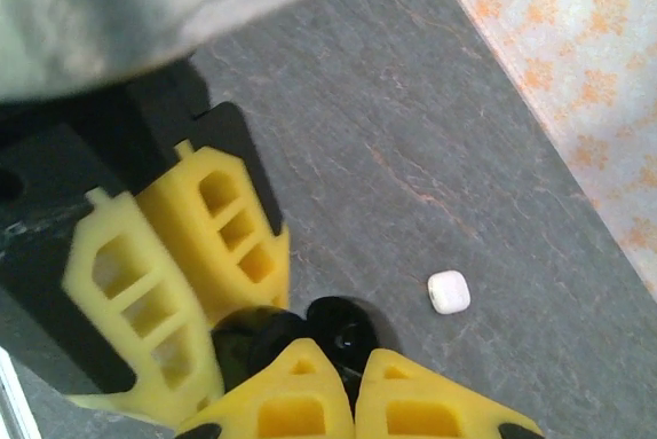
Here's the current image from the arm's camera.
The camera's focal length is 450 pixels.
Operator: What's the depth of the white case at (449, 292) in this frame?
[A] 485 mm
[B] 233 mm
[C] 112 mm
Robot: [A] 485 mm
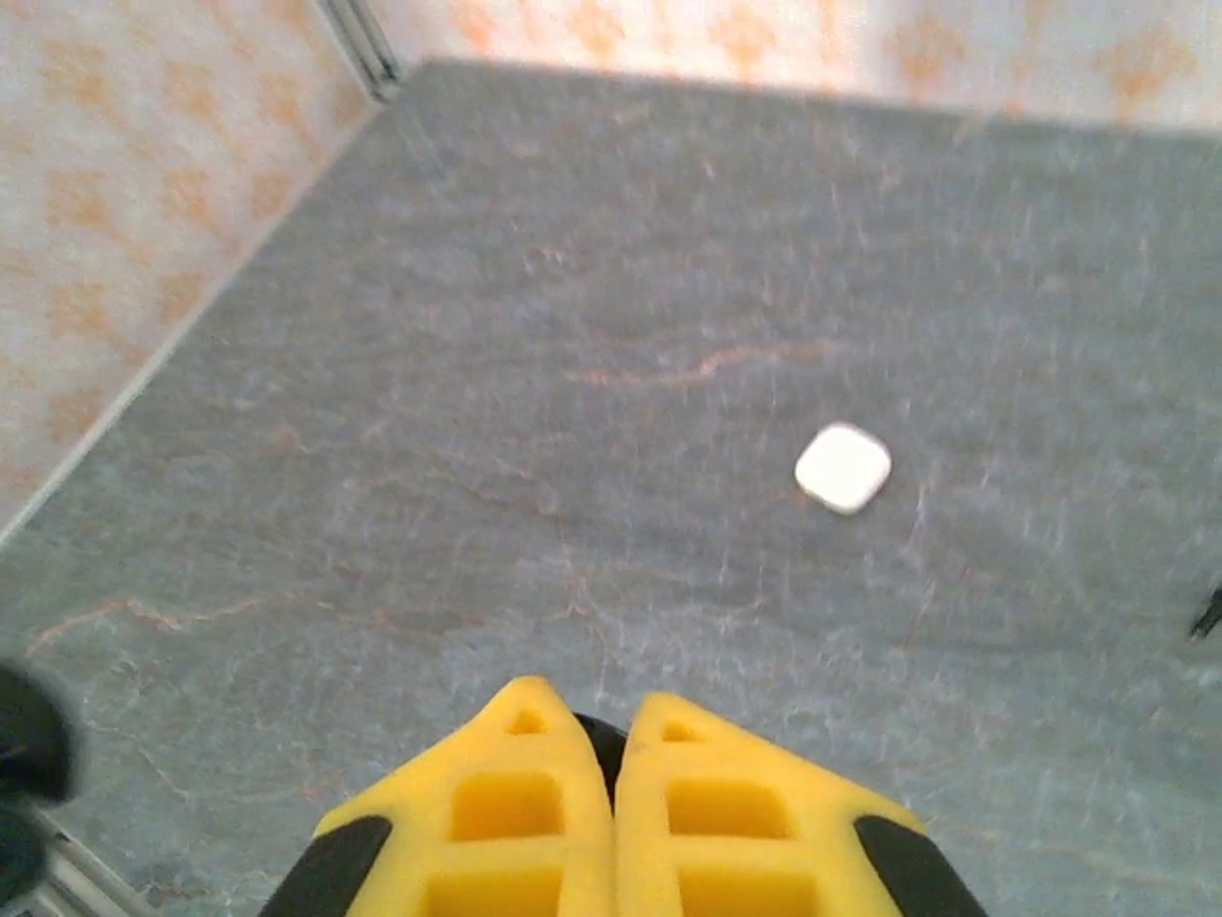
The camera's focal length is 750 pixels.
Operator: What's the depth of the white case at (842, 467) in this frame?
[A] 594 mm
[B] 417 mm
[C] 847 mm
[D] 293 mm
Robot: [B] 417 mm
